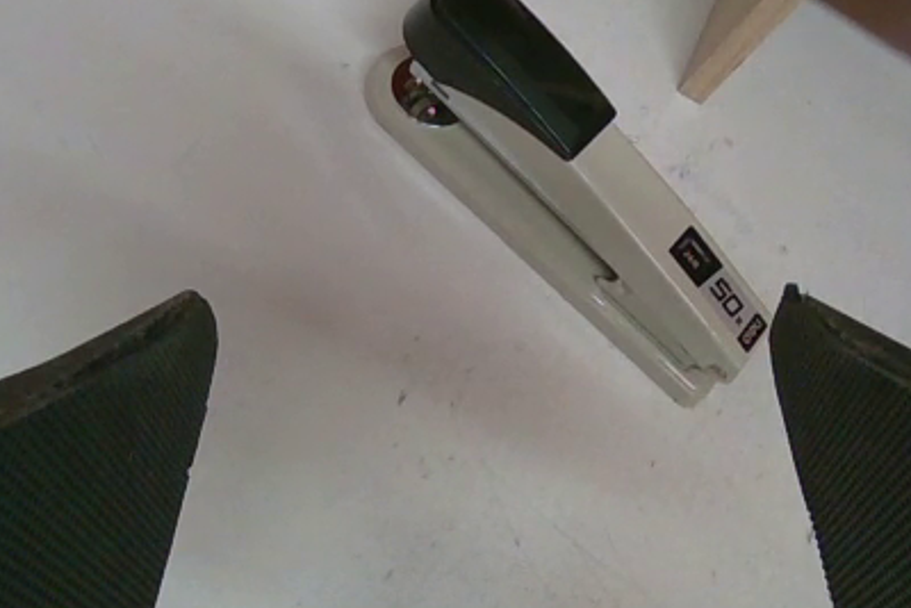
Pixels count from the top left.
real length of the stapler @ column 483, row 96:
141mm
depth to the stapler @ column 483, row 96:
259mm
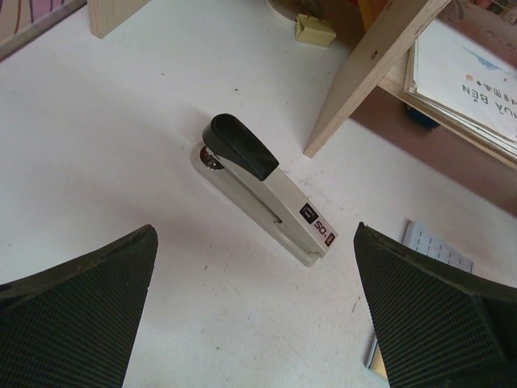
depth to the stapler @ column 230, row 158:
256mm
